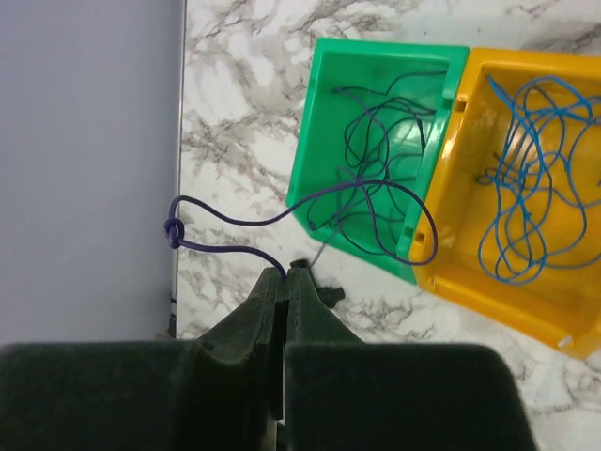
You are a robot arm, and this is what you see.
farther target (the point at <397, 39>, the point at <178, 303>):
the point at <178, 303>
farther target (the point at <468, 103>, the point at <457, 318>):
the point at <457, 318>
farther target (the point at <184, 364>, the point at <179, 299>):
the point at <179, 299>
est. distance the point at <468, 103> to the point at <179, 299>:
536 mm
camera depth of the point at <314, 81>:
295 mm
